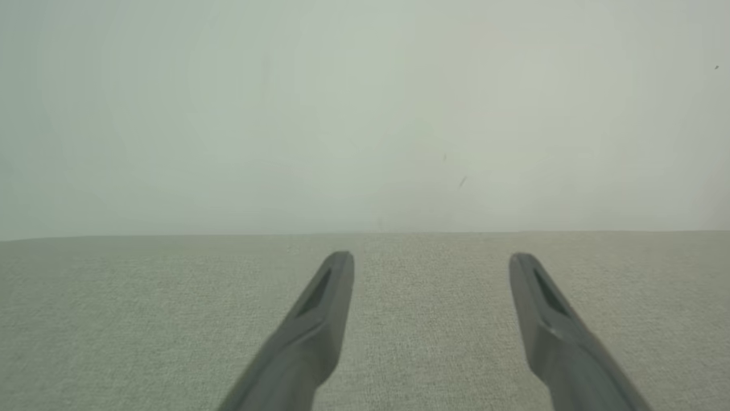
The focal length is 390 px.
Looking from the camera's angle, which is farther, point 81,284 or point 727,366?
point 81,284

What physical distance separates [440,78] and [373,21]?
0.354 ft

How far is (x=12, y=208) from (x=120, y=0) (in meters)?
0.299

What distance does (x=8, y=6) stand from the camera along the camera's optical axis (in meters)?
0.464

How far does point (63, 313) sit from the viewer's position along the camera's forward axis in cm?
27.8

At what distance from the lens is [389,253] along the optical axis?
1.191 ft

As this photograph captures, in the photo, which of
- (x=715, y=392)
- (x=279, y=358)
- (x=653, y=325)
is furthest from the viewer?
(x=653, y=325)

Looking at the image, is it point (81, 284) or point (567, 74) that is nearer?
point (81, 284)

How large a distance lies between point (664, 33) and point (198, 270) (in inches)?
26.12

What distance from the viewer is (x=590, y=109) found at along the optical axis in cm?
55.7

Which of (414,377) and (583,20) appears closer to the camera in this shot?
(414,377)

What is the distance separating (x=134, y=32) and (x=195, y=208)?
21.2cm

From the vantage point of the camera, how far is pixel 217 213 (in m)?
0.566

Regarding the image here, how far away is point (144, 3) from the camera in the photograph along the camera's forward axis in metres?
0.474

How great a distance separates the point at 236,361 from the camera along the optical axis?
0.231m

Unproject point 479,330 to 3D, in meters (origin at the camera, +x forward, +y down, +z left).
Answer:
(0.255, 0.086, -0.079)

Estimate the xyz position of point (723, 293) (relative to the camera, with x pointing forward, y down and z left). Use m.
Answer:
(0.304, 0.078, -0.327)

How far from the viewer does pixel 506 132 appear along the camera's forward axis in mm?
559

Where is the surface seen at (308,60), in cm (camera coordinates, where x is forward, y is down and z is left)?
(50.7, -17.4, 6.6)

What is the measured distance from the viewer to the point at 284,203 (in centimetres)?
57.0

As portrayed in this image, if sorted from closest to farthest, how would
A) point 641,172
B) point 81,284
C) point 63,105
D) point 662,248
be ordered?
1. point 81,284
2. point 662,248
3. point 63,105
4. point 641,172

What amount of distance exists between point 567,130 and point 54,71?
2.154ft

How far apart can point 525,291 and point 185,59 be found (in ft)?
1.681
